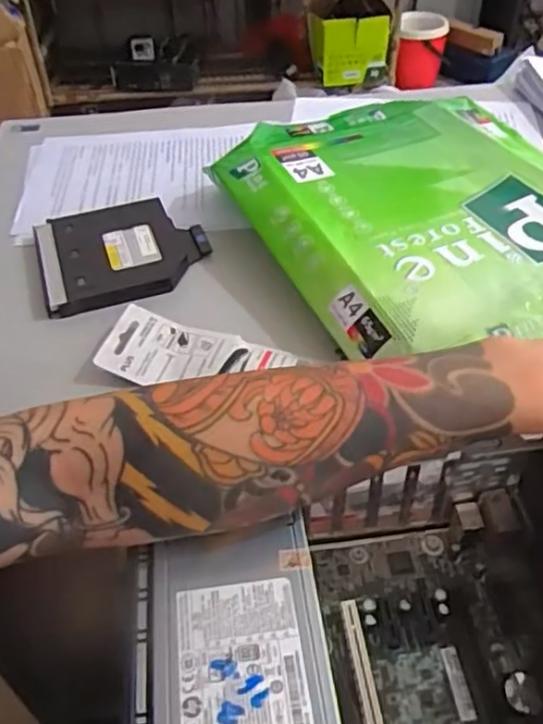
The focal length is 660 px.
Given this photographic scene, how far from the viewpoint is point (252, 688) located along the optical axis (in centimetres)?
27.3

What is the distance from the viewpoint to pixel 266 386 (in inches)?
12.27

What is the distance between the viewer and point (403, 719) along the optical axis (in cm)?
34.3

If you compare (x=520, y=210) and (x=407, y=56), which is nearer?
(x=520, y=210)

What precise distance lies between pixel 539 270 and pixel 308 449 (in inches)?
11.48

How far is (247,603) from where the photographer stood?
29.8cm

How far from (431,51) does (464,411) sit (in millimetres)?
2611

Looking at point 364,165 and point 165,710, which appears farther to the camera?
point 364,165

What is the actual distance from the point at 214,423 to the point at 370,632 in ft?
0.540

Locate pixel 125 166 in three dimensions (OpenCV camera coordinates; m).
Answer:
(-0.175, -0.234, 0.782)

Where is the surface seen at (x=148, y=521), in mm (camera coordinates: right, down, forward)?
(-56, 73, 300)

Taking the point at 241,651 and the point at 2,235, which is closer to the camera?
the point at 241,651

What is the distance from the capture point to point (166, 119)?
87.2 centimetres

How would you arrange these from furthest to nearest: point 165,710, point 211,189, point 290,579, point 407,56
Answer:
point 407,56 → point 211,189 → point 290,579 → point 165,710

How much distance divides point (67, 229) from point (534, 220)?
1.431 feet

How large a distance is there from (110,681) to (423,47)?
2.650 meters

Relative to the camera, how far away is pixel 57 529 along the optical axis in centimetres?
29.3

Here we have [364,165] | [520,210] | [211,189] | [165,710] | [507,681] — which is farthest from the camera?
[211,189]

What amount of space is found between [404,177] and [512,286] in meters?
0.180

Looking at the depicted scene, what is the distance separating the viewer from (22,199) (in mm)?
711

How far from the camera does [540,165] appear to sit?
23.73 inches

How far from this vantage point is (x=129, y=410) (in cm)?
29.7

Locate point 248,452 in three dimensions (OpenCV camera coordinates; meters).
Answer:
(-0.010, 0.040, 0.295)
